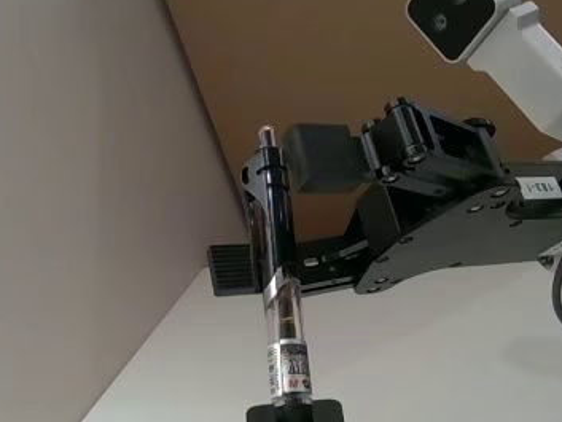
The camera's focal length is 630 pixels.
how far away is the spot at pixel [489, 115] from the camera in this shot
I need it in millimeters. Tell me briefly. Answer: About 777 millimetres from the camera.
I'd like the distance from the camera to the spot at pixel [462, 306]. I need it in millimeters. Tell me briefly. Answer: About 613 millimetres from the camera.
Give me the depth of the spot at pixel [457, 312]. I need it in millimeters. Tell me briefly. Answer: Roughly 604 millimetres.
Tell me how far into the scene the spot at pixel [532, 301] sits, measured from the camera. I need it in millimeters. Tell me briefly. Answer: 582 millimetres, roughly.
